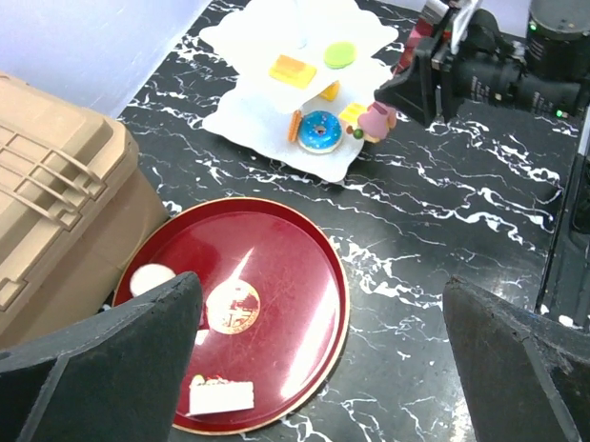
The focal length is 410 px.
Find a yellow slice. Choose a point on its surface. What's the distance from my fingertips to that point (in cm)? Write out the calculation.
Where the fingertips would meet: at (320, 281), depth ≈ 14.9 cm
Yellow slice: at (294, 71), depth ≈ 52.6 cm
Forward = object depth - fingertip depth = 52.6 - 14.9 = 37.7 cm
Right of the fingertips ≈ -4.0 cm
Down from the fingertips ≈ -22.3 cm
Distance = sqrt(forward^2 + right^2 + down^2) = sqrt(37.7^2 + (-4.0)^2 + (-22.3)^2) = 44.0 cm
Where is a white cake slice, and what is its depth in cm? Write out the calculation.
Position in the image: (217, 395)
Edge pixels: (190, 395), (253, 395)
Apparent span = 253 - 190 = 63 px
True span ≈ 7.1 cm
Depth = focal length * true span / apparent span = 410 * 7.1 / 63 = 46.2 cm
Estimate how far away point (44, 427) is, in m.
0.067
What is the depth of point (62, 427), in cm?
7.2
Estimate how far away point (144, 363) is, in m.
0.104
